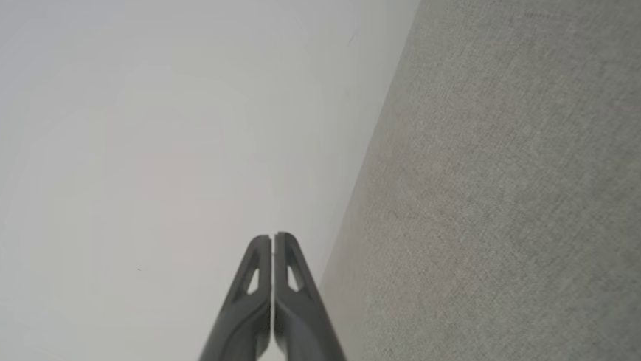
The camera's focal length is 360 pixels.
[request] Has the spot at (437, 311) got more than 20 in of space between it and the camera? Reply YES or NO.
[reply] NO
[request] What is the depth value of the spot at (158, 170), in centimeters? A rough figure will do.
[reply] 56 cm
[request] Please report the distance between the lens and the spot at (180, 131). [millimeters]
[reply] 550 mm
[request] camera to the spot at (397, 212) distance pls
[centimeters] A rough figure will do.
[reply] 32 cm
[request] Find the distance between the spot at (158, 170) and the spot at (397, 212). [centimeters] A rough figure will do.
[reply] 41 cm
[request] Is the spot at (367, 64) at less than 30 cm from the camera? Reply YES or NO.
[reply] NO
